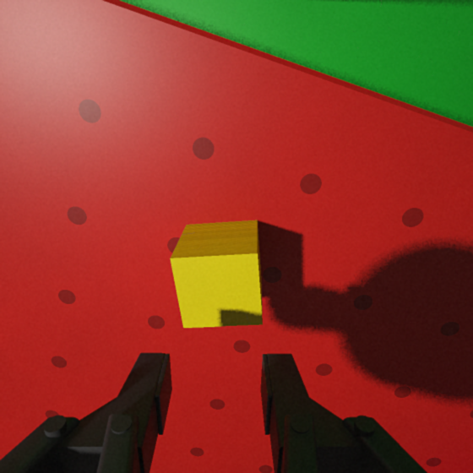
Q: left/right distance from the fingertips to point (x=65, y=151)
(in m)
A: 0.066 left
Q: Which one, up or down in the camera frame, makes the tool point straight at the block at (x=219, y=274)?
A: up
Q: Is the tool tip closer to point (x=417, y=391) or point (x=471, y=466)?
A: point (x=417, y=391)
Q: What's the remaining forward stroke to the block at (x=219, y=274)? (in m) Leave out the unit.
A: 0.031
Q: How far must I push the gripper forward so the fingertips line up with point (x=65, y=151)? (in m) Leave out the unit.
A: 0.066
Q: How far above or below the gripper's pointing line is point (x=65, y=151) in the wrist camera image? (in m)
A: 0.059 up
